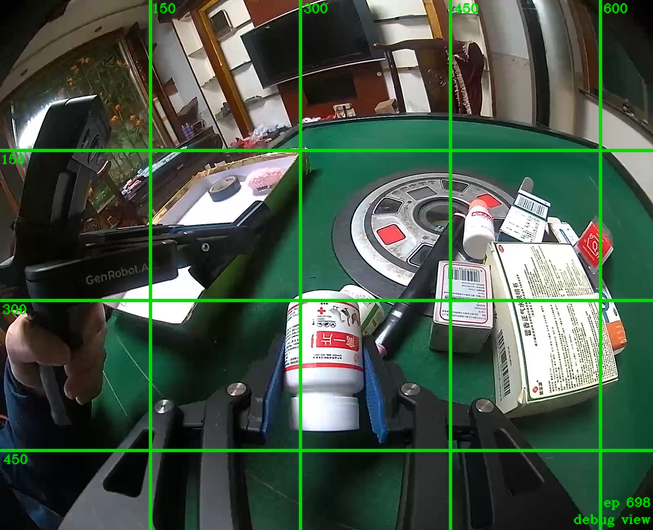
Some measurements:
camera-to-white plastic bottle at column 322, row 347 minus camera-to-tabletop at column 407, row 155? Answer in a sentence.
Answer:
My estimate is -24.6 cm.
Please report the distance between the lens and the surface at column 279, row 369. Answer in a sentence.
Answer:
The surface at column 279, row 369 sits about 9.5 cm away.
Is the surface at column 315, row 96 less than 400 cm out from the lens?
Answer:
Yes
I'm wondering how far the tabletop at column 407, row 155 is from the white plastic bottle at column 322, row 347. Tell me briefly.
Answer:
About 35.3 cm.
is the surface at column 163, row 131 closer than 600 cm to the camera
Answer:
Yes
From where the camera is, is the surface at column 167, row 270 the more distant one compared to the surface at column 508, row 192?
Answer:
No
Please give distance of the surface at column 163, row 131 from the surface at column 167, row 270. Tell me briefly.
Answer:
~349.5 cm
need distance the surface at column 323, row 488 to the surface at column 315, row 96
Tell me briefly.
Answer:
Roughly 261.2 cm in a straight line.
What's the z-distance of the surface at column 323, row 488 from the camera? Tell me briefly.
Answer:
10.5 cm.
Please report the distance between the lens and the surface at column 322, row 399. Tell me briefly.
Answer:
9.0 cm or so.
